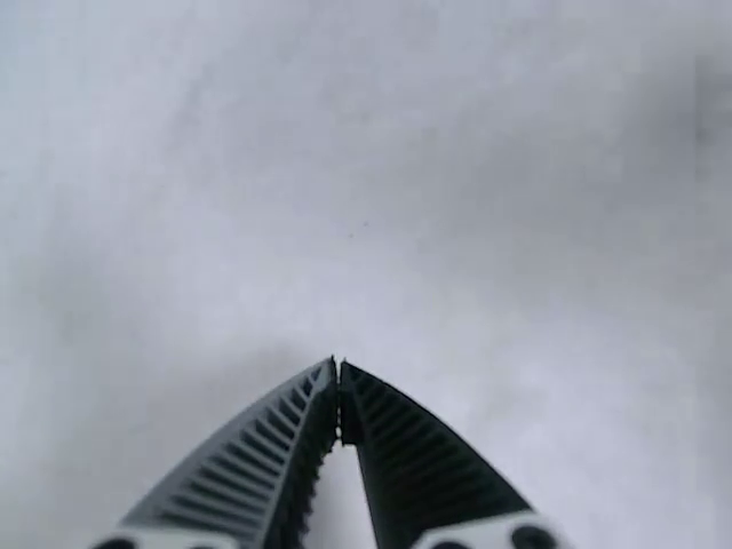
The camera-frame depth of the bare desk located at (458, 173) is 0.14 meters.
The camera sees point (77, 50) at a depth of 0.17 meters.
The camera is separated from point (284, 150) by 0.15 meters.
